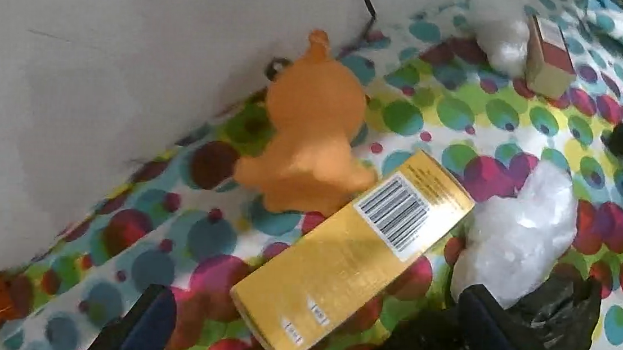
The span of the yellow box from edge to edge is 0.030 m.
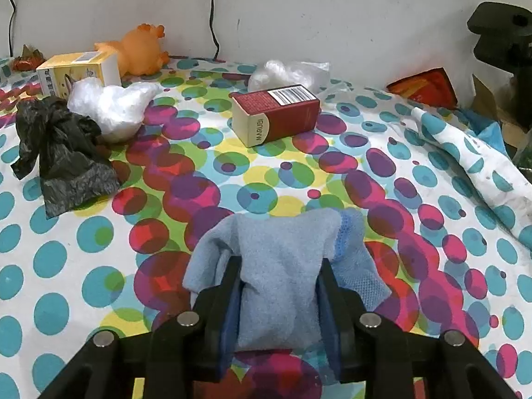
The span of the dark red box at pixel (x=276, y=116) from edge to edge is 0.038 m.
